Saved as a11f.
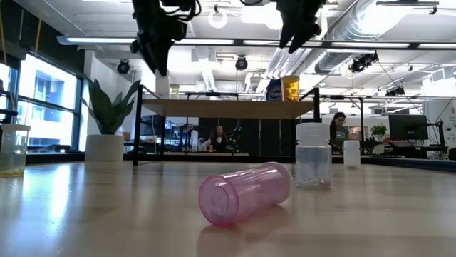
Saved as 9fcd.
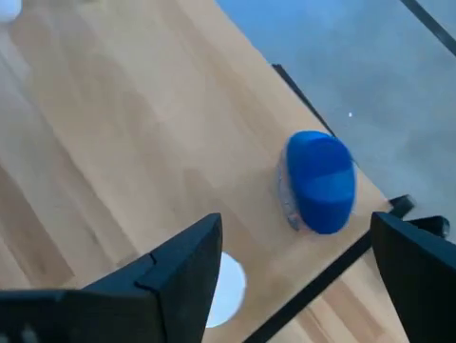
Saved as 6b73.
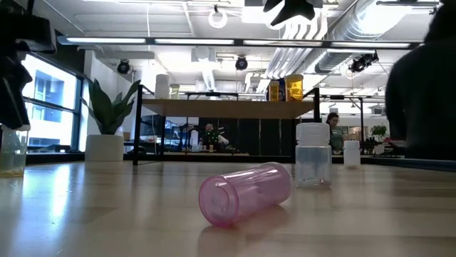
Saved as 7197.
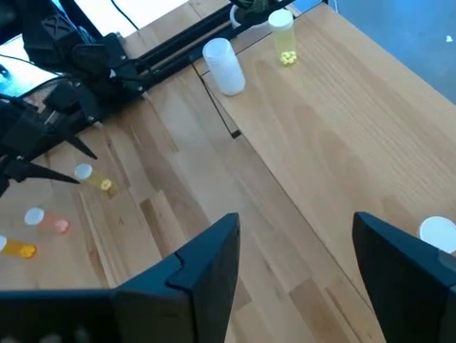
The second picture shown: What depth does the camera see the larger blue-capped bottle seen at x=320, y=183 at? Approximately 18.4 cm.
